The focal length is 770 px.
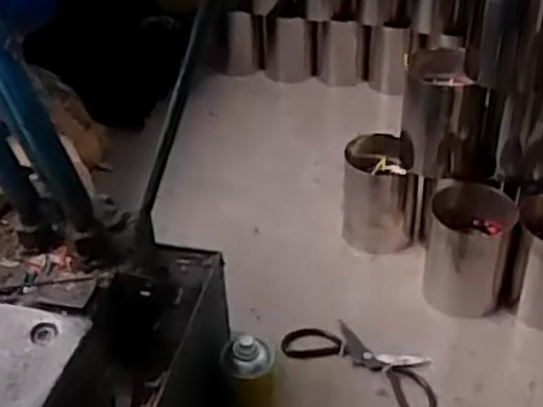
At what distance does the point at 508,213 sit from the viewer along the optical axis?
1.154 m

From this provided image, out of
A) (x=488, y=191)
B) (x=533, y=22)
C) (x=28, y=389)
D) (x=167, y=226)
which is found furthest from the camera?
(x=167, y=226)

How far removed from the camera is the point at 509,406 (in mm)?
1038

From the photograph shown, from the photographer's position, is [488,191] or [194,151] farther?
[194,151]

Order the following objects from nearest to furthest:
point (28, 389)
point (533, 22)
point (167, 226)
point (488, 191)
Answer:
point (28, 389) < point (533, 22) < point (488, 191) < point (167, 226)

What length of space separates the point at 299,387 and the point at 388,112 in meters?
0.823

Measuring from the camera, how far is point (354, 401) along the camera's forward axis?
103.6cm

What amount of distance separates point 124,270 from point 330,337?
47.0cm

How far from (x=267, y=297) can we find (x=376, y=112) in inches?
25.97

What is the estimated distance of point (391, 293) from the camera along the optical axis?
1.209 m

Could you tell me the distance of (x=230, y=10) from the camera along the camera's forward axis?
1.700 meters

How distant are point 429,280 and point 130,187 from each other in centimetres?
61.1

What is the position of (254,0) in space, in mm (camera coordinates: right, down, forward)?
(-38, -448, 1688)

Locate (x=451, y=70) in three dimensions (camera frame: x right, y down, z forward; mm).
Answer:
(281, -209, 1204)

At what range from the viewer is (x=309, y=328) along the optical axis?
114.7cm

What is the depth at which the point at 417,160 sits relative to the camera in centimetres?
125.0

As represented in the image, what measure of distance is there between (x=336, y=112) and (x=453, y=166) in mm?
433

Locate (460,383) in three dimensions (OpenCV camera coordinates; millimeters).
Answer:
(255, 242, 1055)

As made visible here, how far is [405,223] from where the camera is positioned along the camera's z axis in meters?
1.265

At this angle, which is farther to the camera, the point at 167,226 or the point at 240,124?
the point at 240,124

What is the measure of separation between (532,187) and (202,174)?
59.7 cm

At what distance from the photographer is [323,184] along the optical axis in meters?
1.439

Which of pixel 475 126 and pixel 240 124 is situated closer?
pixel 475 126
